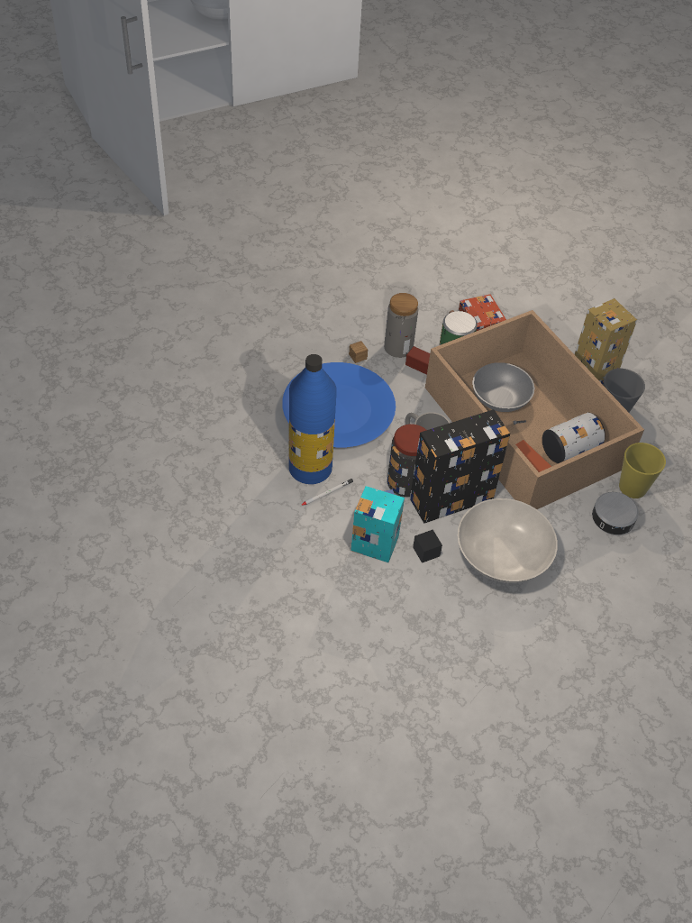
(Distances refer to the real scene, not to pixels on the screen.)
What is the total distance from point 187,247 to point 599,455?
1.11 meters

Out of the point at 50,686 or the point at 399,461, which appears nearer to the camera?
the point at 50,686

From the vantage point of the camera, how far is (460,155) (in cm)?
284.3

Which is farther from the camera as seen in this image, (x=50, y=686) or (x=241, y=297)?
(x=241, y=297)

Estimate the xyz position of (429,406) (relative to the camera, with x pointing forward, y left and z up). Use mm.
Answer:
(2281, -178, 118)

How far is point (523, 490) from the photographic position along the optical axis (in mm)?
2087

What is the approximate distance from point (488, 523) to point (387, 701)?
428mm

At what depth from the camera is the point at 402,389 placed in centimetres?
230.7

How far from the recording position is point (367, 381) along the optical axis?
230.0 cm

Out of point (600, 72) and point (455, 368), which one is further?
point (600, 72)

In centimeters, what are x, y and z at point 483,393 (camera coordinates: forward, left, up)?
(229.9, -29.6, 14.6)

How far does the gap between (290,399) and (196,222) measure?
2.756 feet

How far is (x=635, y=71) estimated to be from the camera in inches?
123.60

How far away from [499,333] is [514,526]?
45.3 cm

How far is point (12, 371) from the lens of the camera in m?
2.29

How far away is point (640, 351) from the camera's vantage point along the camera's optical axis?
241.3cm

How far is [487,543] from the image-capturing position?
206.2 centimetres
